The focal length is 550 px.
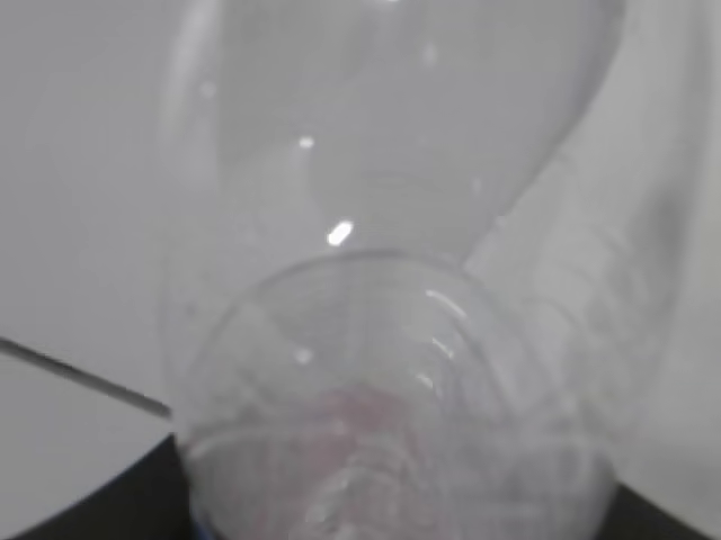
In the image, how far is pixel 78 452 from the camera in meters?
0.325

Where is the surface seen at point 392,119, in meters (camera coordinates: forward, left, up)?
(0.331, -0.019, 0.079)

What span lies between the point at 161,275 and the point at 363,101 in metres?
0.158

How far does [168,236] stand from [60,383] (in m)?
0.103

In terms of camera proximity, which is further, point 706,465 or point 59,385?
point 59,385

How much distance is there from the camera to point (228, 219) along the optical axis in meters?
0.323

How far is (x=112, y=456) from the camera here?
33.0cm

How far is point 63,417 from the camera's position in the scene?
1.054 feet

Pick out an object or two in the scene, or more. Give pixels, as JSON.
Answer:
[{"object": "bottle", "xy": [383, 280]}]

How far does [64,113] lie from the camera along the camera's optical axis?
1.034 ft

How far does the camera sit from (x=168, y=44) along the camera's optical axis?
32.8 cm

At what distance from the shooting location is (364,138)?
0.331 metres

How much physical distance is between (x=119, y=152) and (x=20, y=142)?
50 mm

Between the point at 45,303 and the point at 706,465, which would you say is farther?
the point at 45,303

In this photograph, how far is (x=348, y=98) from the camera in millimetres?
331

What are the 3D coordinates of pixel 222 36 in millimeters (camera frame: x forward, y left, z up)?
(329, 81, 127)

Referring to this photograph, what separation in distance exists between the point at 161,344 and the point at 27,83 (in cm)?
16.4

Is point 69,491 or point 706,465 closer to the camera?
point 706,465
